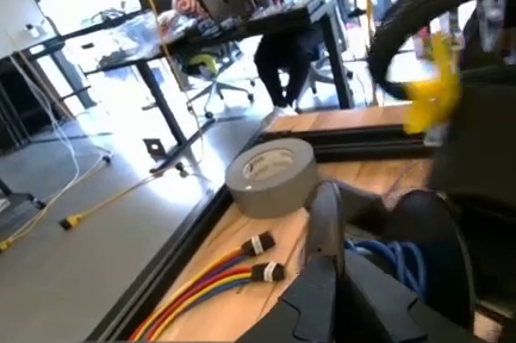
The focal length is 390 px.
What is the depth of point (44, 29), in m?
3.595
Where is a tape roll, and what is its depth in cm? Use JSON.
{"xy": [271, 176], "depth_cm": 54.0}
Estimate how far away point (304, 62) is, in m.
2.674
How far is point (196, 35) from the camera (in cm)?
209.3
